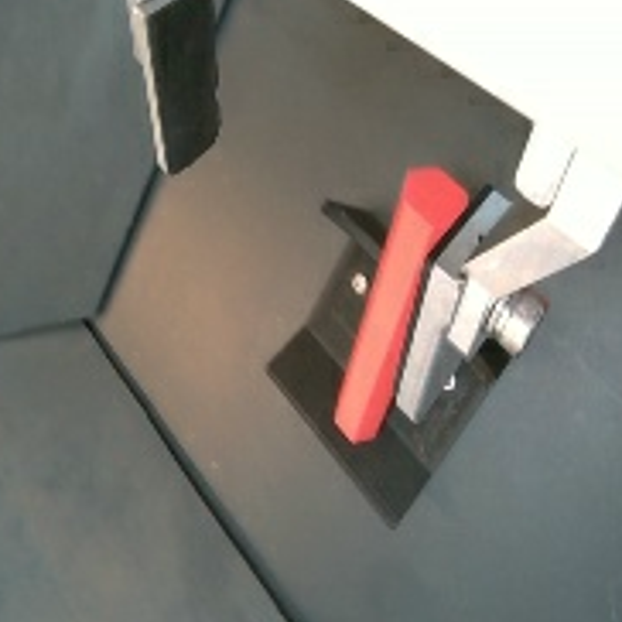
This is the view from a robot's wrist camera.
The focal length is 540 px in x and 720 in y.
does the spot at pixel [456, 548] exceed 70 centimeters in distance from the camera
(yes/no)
No.
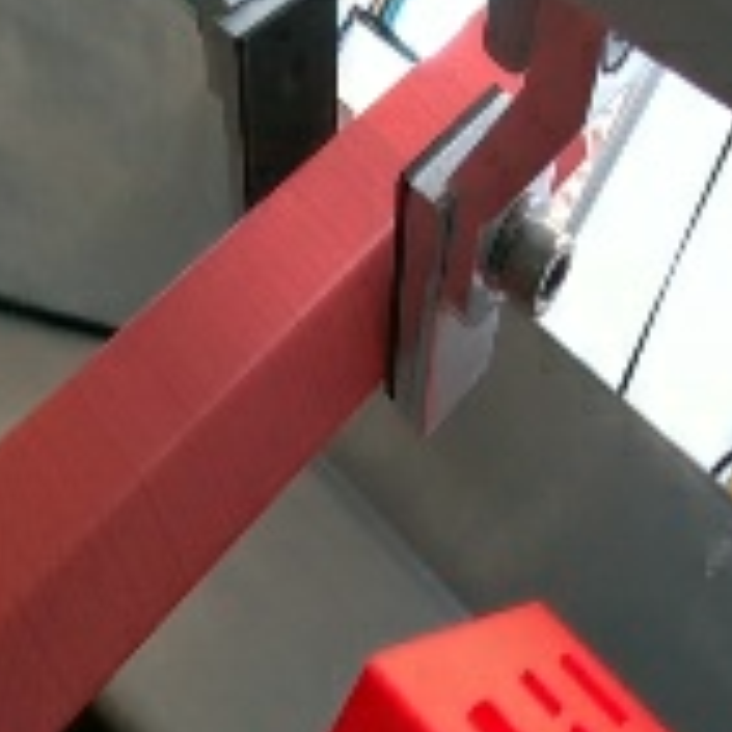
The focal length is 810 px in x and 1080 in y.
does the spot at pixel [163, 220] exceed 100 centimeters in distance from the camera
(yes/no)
No.
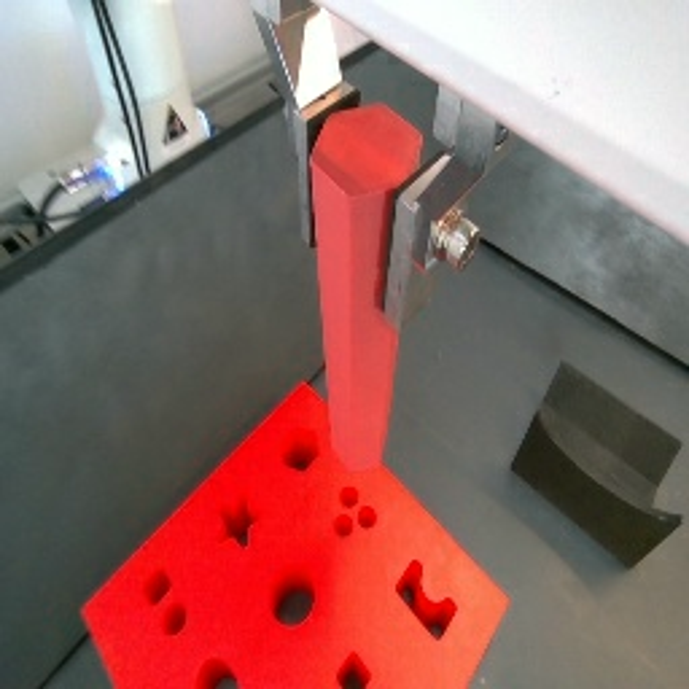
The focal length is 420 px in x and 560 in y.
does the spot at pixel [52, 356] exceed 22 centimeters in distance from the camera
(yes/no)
Yes.
